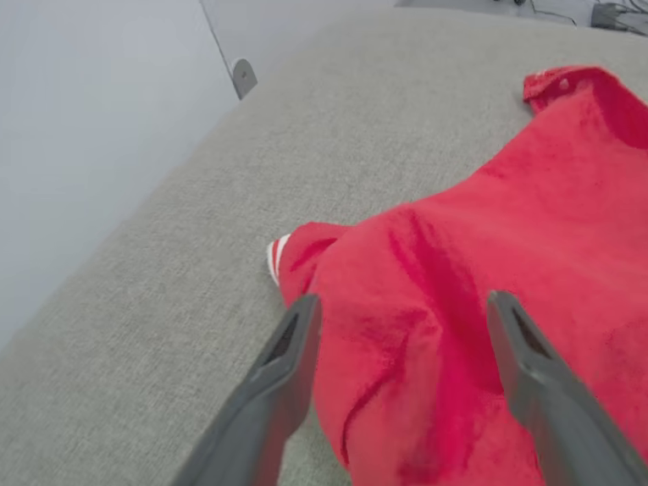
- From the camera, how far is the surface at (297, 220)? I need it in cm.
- Approximately 26.9 centimetres.
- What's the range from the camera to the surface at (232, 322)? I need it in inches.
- About 9.3 inches from the camera.
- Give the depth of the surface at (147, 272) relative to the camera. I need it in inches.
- 10.9 inches, roughly.
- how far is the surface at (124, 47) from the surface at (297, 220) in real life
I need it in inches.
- They're about 9.1 inches apart.
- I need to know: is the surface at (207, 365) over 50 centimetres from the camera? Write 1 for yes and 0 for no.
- 0
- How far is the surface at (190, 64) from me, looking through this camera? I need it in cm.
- 42.7 centimetres, roughly.
